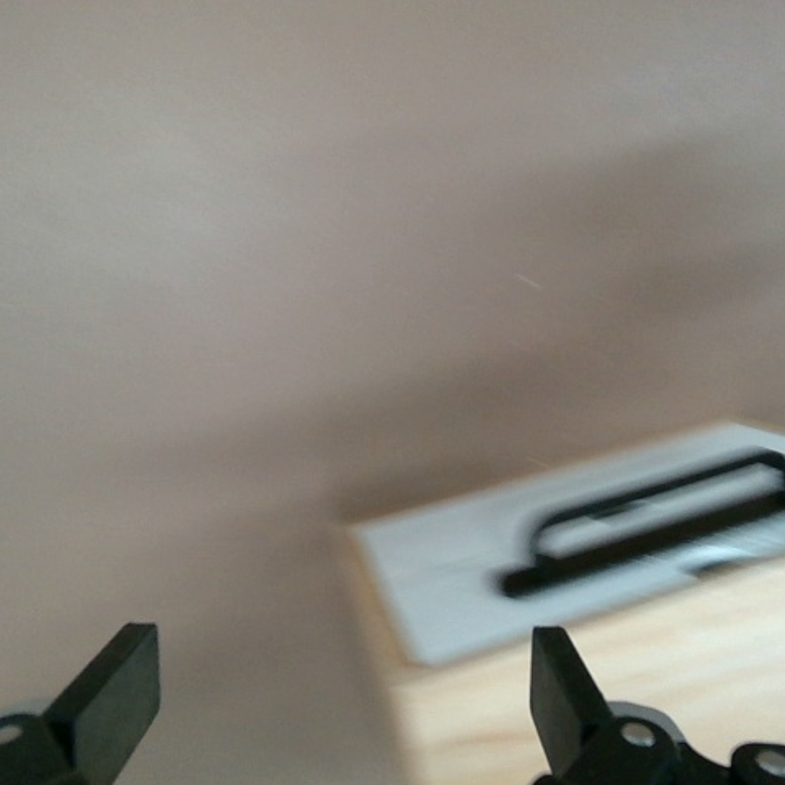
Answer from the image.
**Do we move right or left to line up with the handle located at (664,486)?**
right

**How far forward is the handle located at (664,486), measured from the fingertips along where the gripper points?**
9.6 inches

